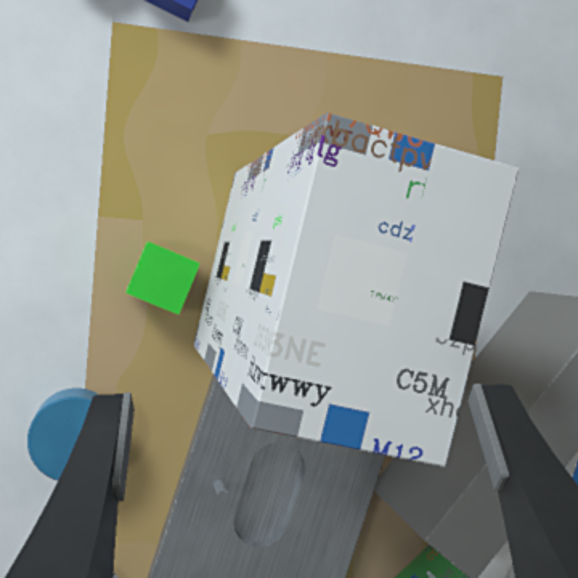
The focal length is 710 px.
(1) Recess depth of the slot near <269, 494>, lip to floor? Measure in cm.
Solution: 0.9
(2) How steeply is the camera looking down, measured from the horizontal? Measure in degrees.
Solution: 77
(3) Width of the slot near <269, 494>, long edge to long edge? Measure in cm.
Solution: 3.8
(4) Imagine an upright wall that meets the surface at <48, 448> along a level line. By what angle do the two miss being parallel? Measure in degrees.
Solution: 90
